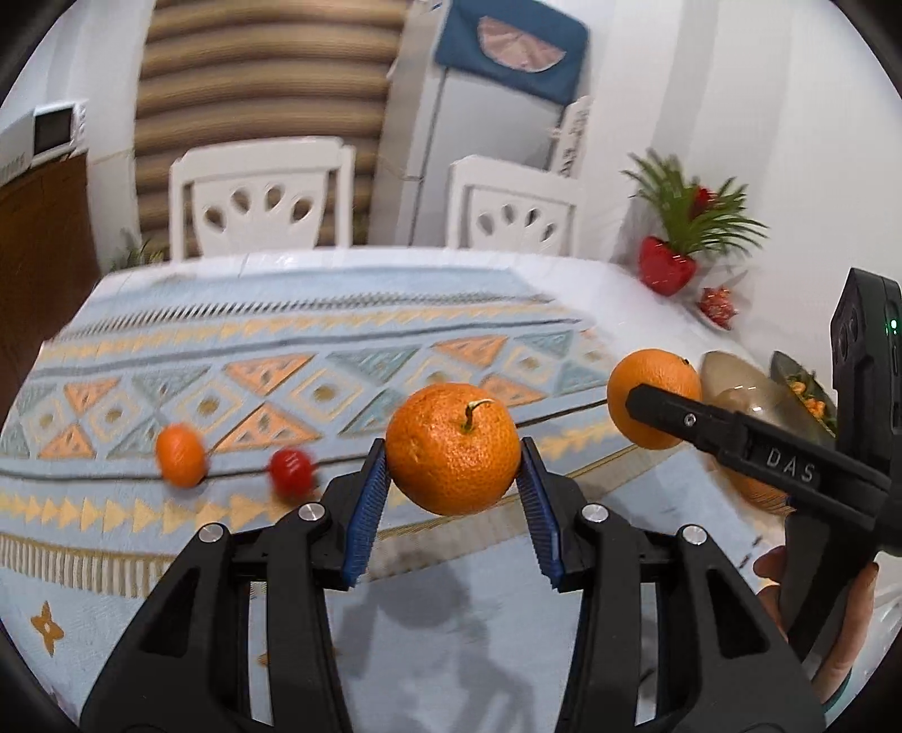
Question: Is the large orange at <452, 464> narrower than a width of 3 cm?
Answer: no

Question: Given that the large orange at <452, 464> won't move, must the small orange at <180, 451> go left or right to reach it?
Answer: right

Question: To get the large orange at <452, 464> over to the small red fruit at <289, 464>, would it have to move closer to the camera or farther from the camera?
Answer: farther

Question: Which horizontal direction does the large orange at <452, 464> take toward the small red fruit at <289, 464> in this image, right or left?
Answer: left

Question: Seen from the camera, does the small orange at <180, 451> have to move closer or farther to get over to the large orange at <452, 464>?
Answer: closer

